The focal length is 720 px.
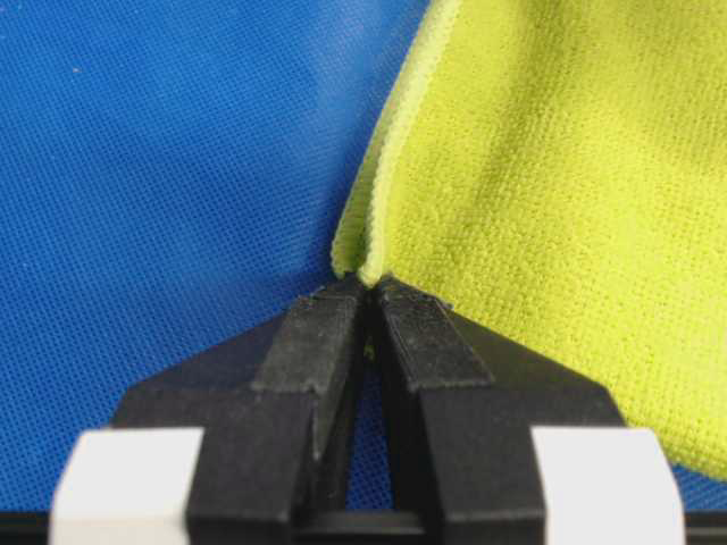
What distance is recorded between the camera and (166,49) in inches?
7.08

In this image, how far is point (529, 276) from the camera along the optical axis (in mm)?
161

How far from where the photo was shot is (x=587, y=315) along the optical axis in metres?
0.159

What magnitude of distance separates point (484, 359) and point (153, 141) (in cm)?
11.0

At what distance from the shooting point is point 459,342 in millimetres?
99

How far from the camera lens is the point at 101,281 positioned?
0.159 m

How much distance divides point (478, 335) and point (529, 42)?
10.2cm

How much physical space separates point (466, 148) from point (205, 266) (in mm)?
67

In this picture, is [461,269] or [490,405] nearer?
[490,405]

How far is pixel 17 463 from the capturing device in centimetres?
14.6

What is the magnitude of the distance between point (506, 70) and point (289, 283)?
0.074 meters

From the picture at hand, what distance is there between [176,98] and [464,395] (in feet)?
0.402

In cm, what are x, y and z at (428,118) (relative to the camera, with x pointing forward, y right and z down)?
(17.4, 1.9, -3.6)

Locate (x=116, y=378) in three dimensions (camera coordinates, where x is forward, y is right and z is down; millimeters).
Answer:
(159, -52, 24)

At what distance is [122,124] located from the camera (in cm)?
17.3

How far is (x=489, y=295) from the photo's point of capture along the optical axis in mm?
161

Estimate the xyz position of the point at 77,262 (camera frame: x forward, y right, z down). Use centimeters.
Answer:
(16.1, -6.1, -0.1)

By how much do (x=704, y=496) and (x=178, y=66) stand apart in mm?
156

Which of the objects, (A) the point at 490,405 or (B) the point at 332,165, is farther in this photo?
(B) the point at 332,165

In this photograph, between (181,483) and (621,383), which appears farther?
(621,383)

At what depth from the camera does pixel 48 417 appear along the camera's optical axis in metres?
0.149
